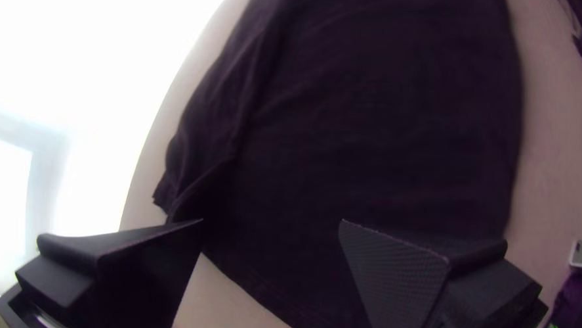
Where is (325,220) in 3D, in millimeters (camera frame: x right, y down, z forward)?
(30, 48, 188)

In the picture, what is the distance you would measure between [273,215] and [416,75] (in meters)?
0.192

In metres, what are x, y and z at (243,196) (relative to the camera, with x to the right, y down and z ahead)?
(-0.050, 0.034, 0.232)

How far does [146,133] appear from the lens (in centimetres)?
39.3

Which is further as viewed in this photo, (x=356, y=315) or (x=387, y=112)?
(x=387, y=112)

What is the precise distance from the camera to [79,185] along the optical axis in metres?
0.359

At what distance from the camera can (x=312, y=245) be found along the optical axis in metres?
0.187

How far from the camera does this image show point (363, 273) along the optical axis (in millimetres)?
83

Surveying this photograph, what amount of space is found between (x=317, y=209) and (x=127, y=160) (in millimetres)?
464

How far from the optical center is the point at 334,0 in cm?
24.5

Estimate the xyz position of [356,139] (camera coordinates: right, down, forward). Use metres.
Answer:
(0.058, -0.021, 0.193)

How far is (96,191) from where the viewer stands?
399 mm

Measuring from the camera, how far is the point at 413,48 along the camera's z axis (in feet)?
0.608

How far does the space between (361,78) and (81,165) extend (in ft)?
1.893

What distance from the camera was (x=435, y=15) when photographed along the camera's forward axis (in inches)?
7.07

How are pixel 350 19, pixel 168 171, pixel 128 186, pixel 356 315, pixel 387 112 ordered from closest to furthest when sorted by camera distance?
pixel 356 315, pixel 387 112, pixel 350 19, pixel 168 171, pixel 128 186

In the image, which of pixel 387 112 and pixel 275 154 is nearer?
pixel 387 112

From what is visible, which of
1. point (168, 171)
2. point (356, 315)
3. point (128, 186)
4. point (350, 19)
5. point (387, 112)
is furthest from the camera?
point (128, 186)

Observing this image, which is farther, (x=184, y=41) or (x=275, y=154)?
(x=184, y=41)

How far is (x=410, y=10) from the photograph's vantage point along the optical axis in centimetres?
19.4

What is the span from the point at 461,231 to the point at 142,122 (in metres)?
0.567

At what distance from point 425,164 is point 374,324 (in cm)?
13.5

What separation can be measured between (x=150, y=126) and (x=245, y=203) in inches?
12.19
